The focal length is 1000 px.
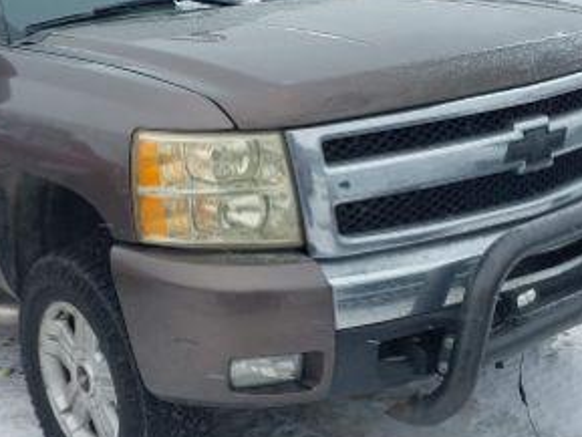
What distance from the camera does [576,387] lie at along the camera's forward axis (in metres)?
3.92

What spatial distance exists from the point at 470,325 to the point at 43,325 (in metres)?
1.39

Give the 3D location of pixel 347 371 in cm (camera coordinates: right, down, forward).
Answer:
(14, 39, 263)

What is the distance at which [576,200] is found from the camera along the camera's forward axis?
309cm

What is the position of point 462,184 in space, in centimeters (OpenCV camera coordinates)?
(46, -9, 277)

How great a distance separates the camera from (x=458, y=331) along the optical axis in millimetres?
2649

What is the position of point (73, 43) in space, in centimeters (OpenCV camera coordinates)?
(-70, -57, 316)

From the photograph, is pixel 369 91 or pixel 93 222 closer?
pixel 369 91

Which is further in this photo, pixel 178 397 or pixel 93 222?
pixel 93 222

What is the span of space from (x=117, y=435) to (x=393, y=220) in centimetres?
108

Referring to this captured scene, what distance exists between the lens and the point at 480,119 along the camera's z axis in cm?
279

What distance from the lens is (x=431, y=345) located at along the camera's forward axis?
2782 millimetres

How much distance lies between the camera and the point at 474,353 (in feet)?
8.62

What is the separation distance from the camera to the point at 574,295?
9.95 feet

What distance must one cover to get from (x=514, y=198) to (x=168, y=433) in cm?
120

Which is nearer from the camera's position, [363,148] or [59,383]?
[363,148]

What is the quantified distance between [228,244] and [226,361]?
0.98 ft

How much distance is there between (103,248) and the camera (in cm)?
302

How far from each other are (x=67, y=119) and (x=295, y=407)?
1536 millimetres

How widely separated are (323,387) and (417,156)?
0.65 metres

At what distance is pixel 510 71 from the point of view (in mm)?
2845
